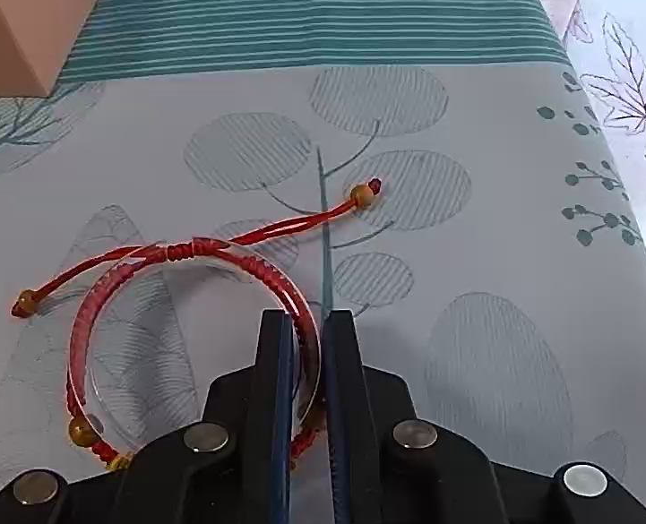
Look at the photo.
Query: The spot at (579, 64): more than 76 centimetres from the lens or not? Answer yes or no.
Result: No
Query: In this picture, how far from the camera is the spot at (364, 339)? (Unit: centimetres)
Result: 13.5
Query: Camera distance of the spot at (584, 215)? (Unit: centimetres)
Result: 14.9
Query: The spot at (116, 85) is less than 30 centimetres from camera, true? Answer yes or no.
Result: Yes
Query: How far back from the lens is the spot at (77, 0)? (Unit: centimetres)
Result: 17.6
